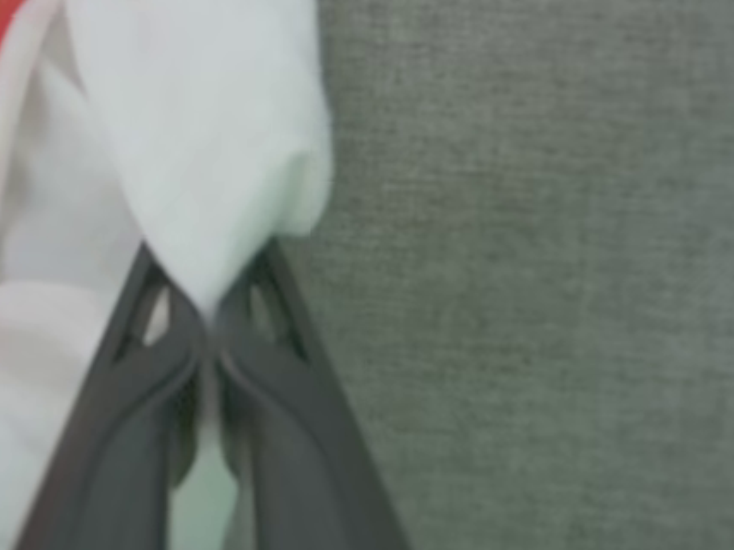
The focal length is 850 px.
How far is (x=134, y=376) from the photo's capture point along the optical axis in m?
0.075

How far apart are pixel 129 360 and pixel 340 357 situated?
0.186 ft

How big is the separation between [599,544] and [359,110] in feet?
0.238

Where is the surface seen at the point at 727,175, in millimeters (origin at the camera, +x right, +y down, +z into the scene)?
(52, -15, 133)

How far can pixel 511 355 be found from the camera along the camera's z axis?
132 mm

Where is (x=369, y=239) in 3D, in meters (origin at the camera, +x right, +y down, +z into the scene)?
(0.000, -0.006, 0.129)

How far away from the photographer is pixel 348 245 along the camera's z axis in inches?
5.08

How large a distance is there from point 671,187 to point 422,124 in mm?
37

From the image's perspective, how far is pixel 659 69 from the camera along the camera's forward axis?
0.132 metres

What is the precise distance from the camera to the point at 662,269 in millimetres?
133

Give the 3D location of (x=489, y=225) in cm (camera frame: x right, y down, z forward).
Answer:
(1.8, -0.8, 13.1)

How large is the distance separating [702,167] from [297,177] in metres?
0.072

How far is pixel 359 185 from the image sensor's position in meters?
0.129

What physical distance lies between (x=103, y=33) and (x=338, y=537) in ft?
0.218

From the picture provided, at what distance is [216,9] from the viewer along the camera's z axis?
9.3 centimetres

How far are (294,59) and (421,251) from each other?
0.155 feet

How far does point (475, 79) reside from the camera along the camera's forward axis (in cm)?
13.0

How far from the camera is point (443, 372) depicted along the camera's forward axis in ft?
0.430
